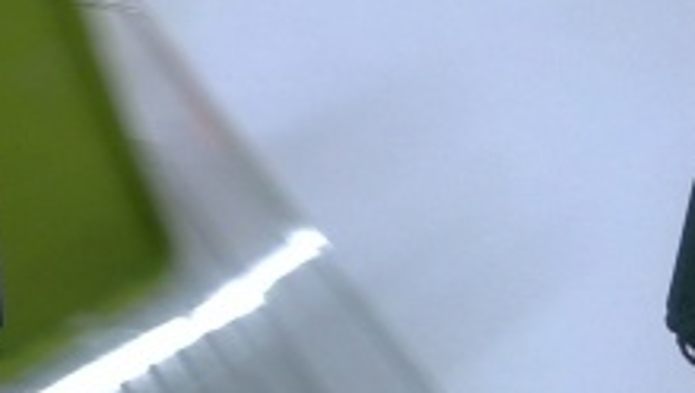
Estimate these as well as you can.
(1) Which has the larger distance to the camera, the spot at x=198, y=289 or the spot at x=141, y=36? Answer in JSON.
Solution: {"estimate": "spot at x=141, y=36"}
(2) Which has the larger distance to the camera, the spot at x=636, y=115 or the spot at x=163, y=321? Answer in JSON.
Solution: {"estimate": "spot at x=636, y=115"}
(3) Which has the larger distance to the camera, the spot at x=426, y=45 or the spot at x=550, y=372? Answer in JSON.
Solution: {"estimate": "spot at x=426, y=45"}
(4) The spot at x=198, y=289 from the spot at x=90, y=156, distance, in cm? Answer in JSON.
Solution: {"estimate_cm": 6.6}
